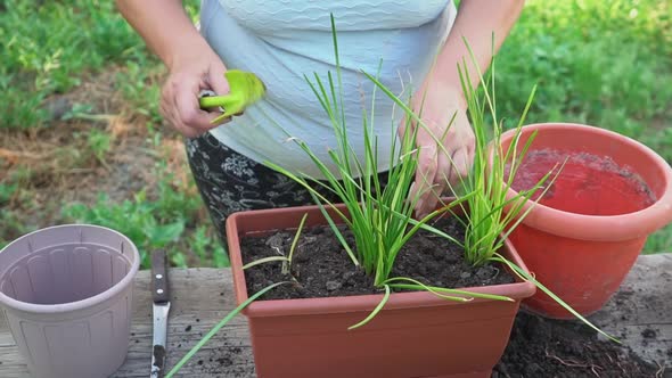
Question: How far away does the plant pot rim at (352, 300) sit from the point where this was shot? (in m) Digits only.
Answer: 1.49

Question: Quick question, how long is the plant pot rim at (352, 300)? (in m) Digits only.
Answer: 0.38

